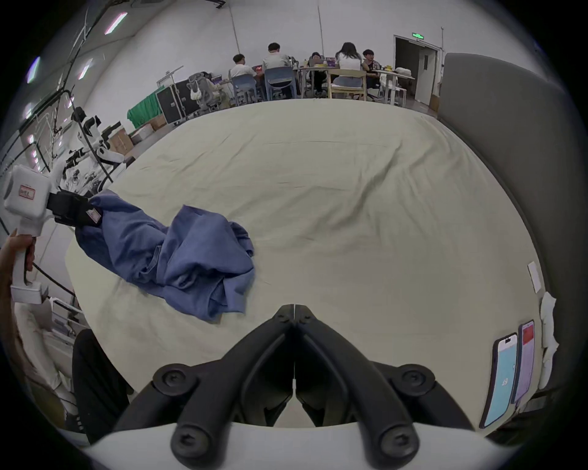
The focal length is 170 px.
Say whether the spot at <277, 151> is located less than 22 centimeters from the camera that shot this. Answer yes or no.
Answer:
No.
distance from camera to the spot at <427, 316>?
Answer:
About 16.8 centimeters.
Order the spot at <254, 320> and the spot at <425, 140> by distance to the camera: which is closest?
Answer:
The spot at <254, 320>.
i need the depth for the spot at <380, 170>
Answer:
About 35.3 centimeters.
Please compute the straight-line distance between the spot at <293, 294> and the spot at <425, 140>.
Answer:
About 68.6 centimeters.
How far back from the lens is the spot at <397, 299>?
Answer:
About 19.1 centimeters.
